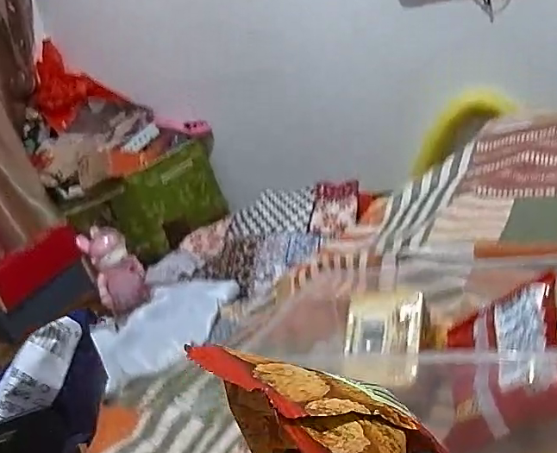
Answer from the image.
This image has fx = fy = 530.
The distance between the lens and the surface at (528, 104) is 1.47 metres.
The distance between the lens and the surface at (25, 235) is 1.82 metres.
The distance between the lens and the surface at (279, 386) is 0.12 metres.
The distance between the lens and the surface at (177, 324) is 0.94 metres.
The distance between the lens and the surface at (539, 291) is 0.31 metres.
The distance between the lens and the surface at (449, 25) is 1.48 metres.
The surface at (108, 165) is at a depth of 1.65 metres.
